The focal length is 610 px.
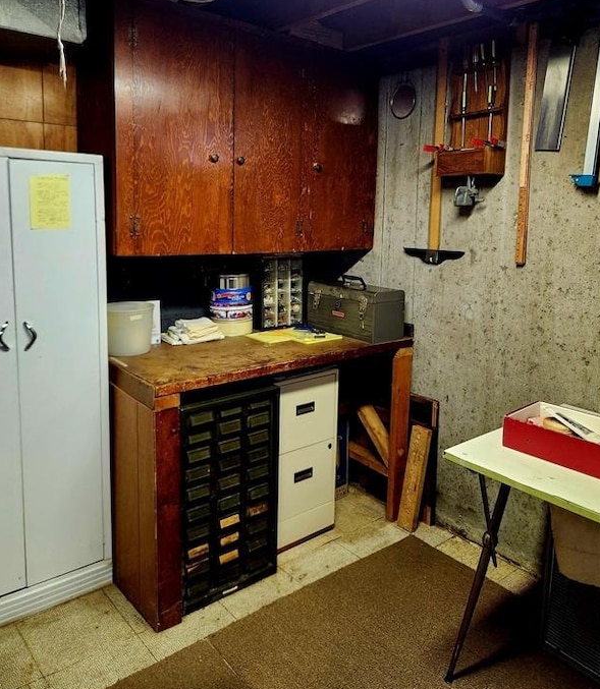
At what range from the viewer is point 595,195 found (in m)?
2.39

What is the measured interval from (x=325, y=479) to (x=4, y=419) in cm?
147

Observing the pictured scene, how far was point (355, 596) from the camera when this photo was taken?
8.40ft

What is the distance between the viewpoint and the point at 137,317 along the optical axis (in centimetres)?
257

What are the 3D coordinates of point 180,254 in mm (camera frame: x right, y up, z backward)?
(-505, 380, -2584)

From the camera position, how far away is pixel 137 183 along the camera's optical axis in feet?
7.87

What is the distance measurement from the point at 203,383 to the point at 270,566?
3.11 feet

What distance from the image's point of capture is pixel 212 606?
2.47 metres

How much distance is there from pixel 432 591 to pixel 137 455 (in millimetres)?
1362

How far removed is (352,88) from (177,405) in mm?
1868

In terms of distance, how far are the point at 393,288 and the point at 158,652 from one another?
201cm

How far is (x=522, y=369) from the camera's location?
2.72 meters

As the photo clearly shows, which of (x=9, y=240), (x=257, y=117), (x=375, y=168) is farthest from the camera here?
(x=375, y=168)

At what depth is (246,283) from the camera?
10.0 feet

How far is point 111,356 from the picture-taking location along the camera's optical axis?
2.55m

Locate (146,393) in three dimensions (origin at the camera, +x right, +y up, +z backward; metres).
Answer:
(-0.56, -0.18, -2.21)

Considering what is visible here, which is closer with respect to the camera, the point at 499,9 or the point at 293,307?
the point at 499,9

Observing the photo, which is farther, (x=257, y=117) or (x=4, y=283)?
(x=257, y=117)

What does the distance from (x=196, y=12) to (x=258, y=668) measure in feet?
8.19

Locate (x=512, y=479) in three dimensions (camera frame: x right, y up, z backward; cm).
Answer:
(64, -40, -185)

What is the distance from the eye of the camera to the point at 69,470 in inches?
94.4

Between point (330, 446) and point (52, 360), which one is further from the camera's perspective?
point (330, 446)

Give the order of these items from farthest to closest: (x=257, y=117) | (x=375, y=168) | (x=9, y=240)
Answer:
(x=375, y=168), (x=257, y=117), (x=9, y=240)
